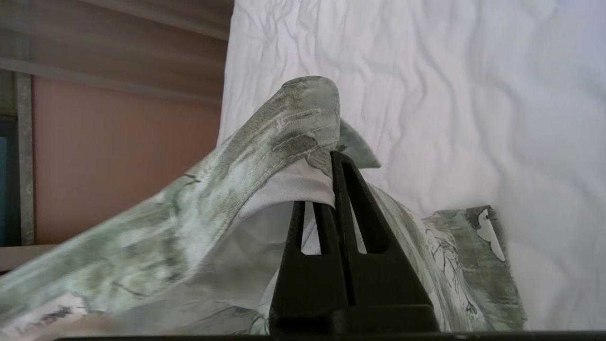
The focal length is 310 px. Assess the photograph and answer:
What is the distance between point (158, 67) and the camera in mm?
1474

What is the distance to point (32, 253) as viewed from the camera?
1.39m

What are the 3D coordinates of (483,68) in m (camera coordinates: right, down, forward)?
(0.179, -0.103, 0.307)

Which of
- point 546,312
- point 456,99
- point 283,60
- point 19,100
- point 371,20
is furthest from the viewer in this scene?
point 19,100

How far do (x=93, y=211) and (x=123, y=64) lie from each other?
72.5 centimetres

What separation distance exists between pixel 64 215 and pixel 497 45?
179.3 centimetres

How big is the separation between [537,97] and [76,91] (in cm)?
164.8

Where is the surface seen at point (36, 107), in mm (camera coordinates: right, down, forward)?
(-1144, -270, 1295)

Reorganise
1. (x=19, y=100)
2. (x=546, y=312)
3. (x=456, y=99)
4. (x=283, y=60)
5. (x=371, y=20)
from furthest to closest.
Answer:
1. (x=19, y=100)
2. (x=283, y=60)
3. (x=371, y=20)
4. (x=456, y=99)
5. (x=546, y=312)

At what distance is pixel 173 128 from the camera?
1578mm

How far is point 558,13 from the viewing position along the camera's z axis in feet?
0.85

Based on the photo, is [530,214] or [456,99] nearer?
[530,214]

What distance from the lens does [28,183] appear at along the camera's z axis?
135.5cm

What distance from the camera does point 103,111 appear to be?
1.41 meters

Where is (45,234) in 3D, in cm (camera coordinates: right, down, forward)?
(-122.6, 29.7, 143.5)

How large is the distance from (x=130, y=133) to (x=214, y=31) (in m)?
0.66

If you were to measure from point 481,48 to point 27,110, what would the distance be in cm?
167.9

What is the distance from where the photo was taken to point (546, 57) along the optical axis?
0.26 meters

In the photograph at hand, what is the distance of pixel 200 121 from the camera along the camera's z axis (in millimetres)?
1634

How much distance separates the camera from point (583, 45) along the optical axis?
0.24 meters

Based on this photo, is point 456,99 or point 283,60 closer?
point 456,99

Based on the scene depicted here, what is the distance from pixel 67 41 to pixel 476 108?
5.228 ft

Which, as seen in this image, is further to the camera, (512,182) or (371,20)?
(371,20)
